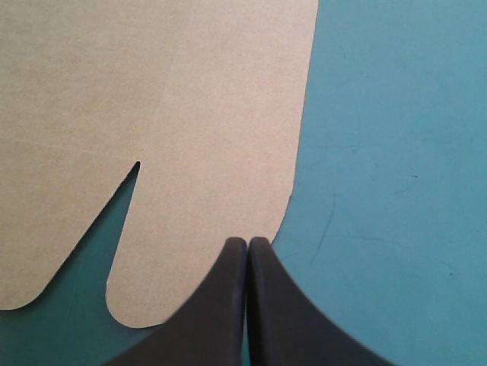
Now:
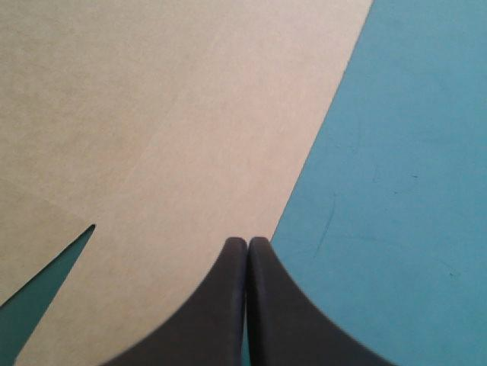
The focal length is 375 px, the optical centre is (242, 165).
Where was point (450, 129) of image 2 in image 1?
[450, 129]
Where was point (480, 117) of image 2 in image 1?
[480, 116]
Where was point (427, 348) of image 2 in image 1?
[427, 348]
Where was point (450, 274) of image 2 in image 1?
[450, 274]
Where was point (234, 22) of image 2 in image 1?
[234, 22]
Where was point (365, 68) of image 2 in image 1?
[365, 68]
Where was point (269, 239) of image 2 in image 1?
[271, 238]
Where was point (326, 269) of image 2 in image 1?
[327, 268]
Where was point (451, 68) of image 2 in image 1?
[451, 68]
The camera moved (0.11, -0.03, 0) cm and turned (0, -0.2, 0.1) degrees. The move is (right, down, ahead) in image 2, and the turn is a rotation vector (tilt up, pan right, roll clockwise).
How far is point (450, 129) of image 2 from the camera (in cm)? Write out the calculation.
Match in image 1: (450, 129)
Lens distortion: small
Corrected for the turn = (450, 129) rotated by (0, 0.2, -0.1) degrees = (452, 129)
Shift in x = 452 - 450 = 2 px, too small to triangulate
Estimated depth ~ 26.5 cm
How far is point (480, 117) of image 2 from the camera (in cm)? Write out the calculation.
Match in image 1: (480, 116)
Lens distortion: small
Corrected for the turn = (480, 116) rotated by (0, 0.2, -0.1) degrees = (482, 115)
Shift in x = 482 - 480 = 2 px, too small to triangulate
Estimated depth ~ 27.0 cm
